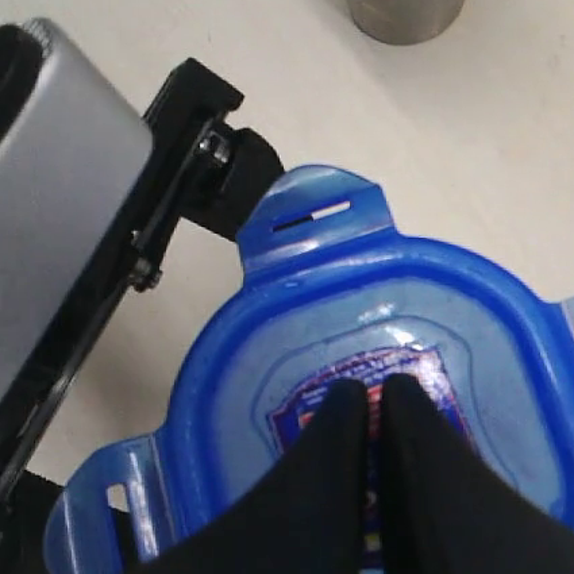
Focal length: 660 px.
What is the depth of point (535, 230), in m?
0.31
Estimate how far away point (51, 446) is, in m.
0.31
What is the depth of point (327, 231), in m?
0.13
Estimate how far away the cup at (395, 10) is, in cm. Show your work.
Real size: about 5.4 cm
Edges: (349, 10), (461, 10)
Apparent size = 461 - 349 = 112 px
Distance = focal length * real size / apparent size = 660 * 5.4 / 112 = 31.8 cm
